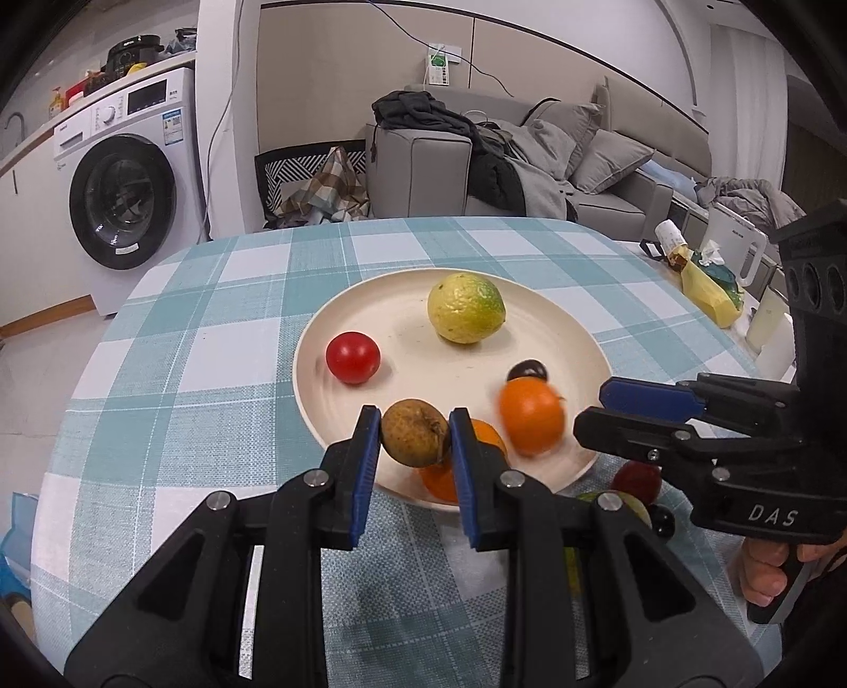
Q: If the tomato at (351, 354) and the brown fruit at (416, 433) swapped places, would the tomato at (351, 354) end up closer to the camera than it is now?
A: Yes
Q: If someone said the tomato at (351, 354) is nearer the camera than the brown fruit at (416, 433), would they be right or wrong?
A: Wrong
